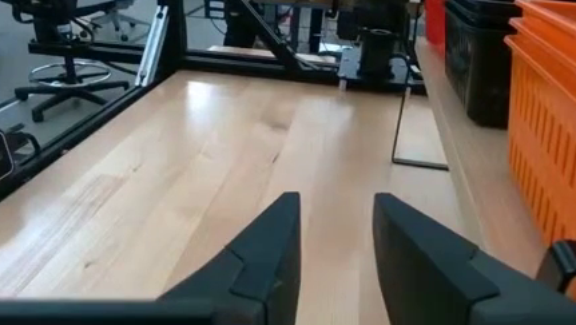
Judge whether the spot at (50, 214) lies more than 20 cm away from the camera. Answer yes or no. Yes
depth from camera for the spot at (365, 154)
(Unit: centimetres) 53.2 cm
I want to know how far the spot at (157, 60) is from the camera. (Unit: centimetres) 66.8 cm
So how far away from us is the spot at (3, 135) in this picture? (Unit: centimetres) 40.6 cm
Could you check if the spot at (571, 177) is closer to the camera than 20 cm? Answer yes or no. Yes
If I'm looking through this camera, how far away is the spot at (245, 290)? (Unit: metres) 0.063 m
